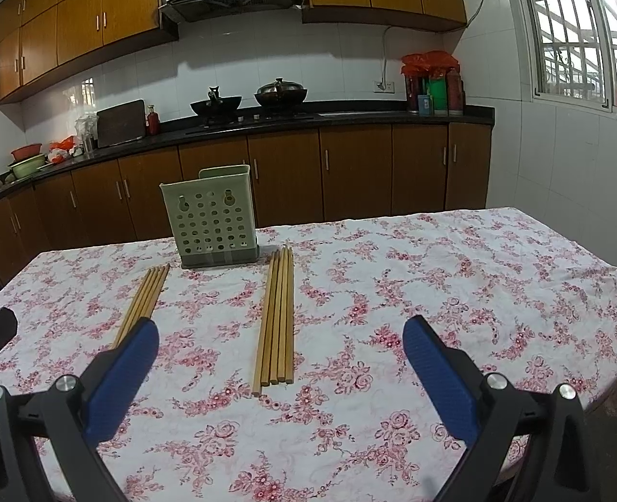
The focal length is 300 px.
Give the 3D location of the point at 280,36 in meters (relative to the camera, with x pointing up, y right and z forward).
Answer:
(1.447, -0.156, 1.625)

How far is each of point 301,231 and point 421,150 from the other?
4.321ft

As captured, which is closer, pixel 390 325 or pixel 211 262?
pixel 390 325

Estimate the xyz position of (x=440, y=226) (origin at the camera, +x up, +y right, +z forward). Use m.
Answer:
(0.046, 0.262, 0.545)

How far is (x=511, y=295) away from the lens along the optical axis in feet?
1.087

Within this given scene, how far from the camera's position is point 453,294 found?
35.2 cm

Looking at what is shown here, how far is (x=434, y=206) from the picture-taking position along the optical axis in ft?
5.638

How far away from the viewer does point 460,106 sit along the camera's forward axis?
5.654 feet

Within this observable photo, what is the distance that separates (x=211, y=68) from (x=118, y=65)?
749mm

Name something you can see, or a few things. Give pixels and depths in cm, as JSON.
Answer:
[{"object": "pale green perforated utensil holder", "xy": [213, 225], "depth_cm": 41.8}]

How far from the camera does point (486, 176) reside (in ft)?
5.481

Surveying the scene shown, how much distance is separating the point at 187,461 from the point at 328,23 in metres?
2.266

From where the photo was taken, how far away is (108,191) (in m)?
1.400

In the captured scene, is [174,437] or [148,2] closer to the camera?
[174,437]

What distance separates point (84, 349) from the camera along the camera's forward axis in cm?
27.1

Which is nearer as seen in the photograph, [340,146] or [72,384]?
[72,384]

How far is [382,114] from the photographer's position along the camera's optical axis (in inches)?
64.04

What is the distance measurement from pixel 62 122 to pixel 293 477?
268.8 centimetres
